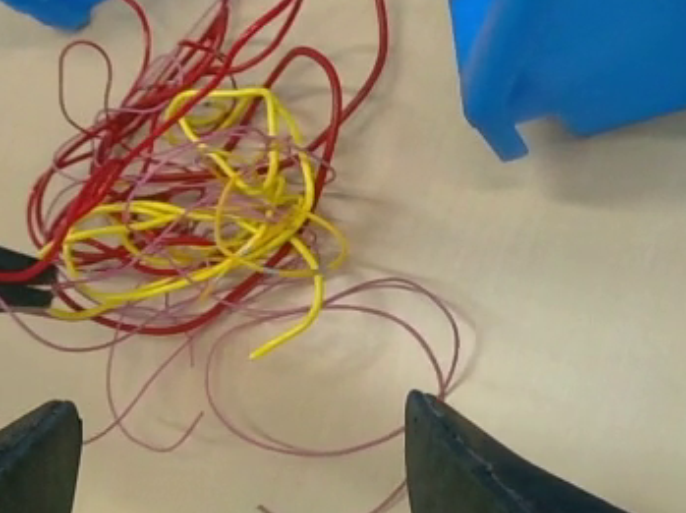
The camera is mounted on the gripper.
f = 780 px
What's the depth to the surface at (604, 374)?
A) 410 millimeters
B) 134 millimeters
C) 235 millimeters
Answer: C) 235 millimeters
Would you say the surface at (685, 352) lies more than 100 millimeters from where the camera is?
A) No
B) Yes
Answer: B) Yes
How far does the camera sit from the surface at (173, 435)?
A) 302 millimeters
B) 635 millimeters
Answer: A) 302 millimeters
